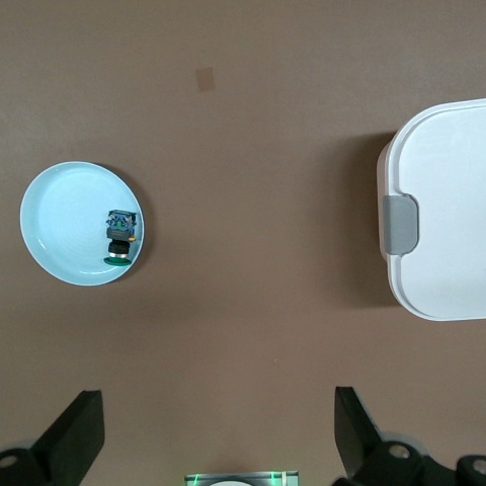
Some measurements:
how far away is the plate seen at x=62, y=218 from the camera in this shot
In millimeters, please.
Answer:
about 590 mm
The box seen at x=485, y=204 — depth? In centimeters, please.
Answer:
about 41.0 cm
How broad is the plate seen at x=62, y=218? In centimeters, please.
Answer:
about 18.6 cm
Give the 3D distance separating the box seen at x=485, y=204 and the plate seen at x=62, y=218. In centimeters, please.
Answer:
about 55.9 cm
